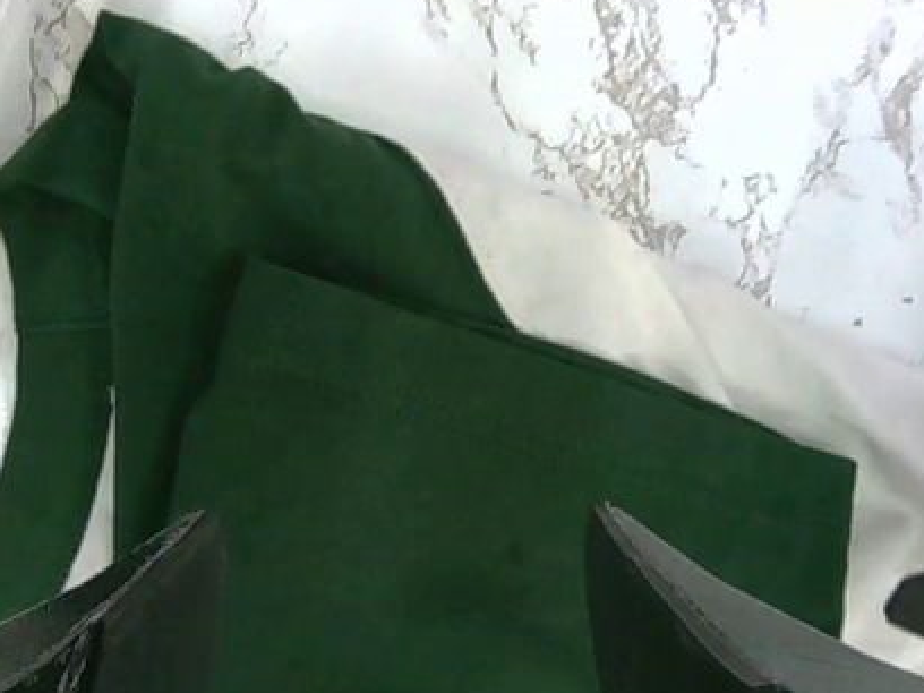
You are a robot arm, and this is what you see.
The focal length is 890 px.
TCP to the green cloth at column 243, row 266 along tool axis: 8.2 cm
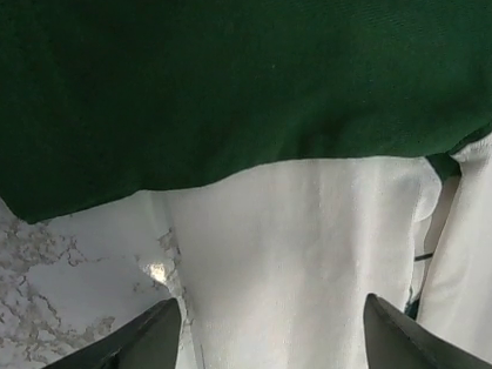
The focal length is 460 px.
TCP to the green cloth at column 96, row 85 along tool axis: 2.0 cm
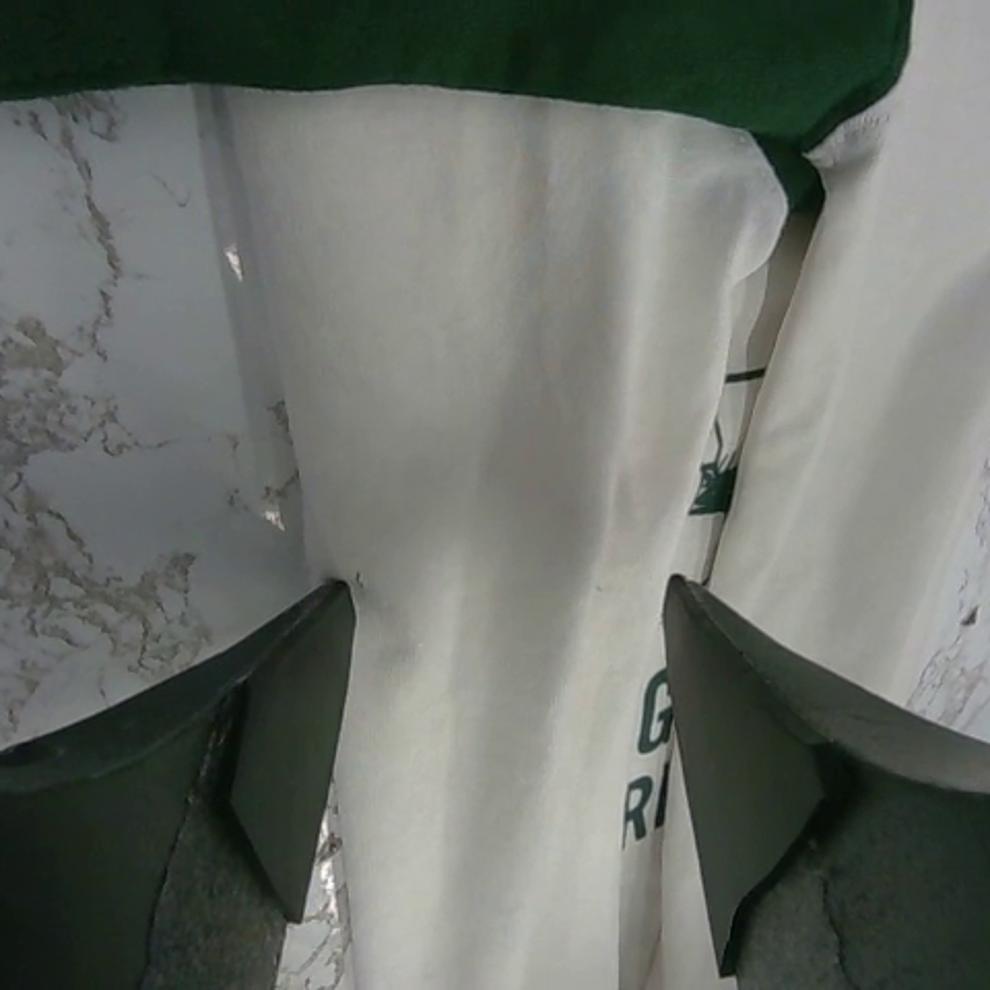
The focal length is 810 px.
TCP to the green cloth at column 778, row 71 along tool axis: 5.9 cm
